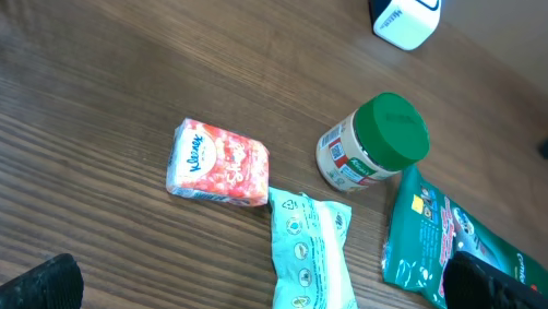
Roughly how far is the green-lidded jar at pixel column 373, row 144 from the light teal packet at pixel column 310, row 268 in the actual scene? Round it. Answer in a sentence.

The direct distance between the green-lidded jar at pixel column 373, row 144 and the light teal packet at pixel column 310, row 268 works out to 11 cm.

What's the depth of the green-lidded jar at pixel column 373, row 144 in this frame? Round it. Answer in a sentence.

The camera's distance to the green-lidded jar at pixel column 373, row 144 comes out to 29 cm.

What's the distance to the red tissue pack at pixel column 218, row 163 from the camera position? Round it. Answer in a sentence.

The camera's distance to the red tissue pack at pixel column 218, row 163 comes out to 26 cm.

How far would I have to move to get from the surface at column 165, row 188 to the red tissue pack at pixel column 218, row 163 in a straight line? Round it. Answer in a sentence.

The segment joining the surface at column 165, row 188 and the red tissue pack at pixel column 218, row 163 has a length of 5 cm.

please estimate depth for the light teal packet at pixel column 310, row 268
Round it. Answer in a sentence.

From where the picture was taken, the light teal packet at pixel column 310, row 268 is about 25 cm away.

